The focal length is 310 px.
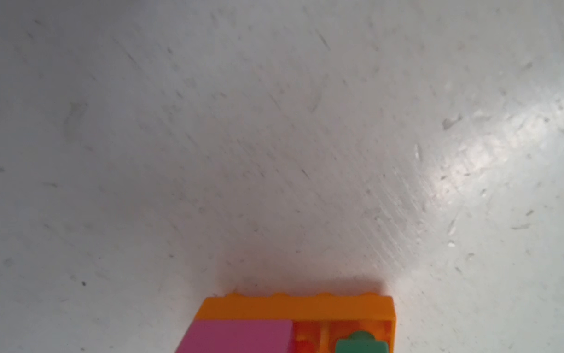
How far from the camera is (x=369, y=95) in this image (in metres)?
0.08

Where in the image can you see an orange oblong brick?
(295, 306)

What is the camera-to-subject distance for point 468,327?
3.90 inches

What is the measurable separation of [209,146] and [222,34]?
2.7 centimetres

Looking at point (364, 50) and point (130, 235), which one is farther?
point (130, 235)

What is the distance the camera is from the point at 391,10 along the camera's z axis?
0.230 ft

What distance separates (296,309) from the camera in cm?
9.7

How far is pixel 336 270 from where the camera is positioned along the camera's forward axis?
100mm

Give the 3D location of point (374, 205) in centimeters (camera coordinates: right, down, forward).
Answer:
(2.8, 0.8, 8.8)

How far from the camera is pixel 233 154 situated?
91mm

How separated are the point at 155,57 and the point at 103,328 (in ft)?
0.33

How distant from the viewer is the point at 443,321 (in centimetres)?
10.0

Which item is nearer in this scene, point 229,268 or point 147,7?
point 147,7

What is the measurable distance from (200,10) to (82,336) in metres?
0.12

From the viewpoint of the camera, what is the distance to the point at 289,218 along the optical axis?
0.315ft

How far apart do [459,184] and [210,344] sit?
0.08m

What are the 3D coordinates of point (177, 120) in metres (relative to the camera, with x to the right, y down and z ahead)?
(-0.026, -0.013, 0.091)
